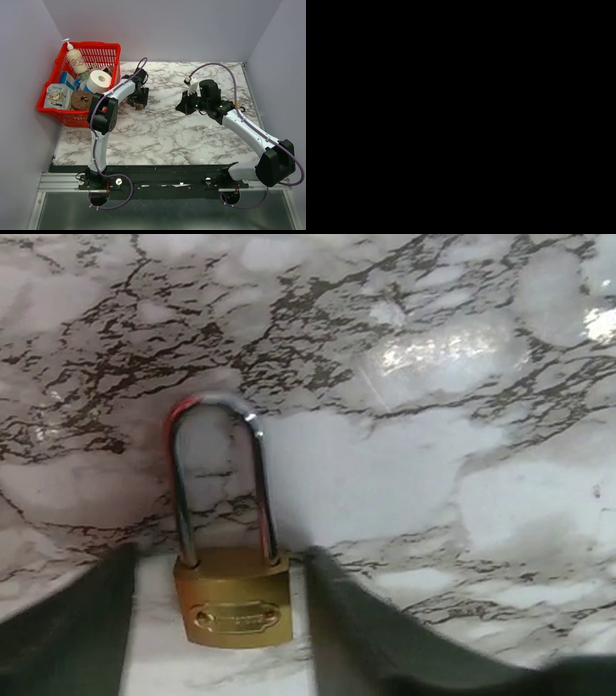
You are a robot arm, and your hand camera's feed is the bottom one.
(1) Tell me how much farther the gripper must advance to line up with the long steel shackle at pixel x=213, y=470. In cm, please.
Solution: 1.0 cm
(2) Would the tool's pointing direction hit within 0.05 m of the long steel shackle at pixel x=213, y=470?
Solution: Yes
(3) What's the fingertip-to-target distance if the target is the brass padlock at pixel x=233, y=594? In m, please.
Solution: 0.012 m
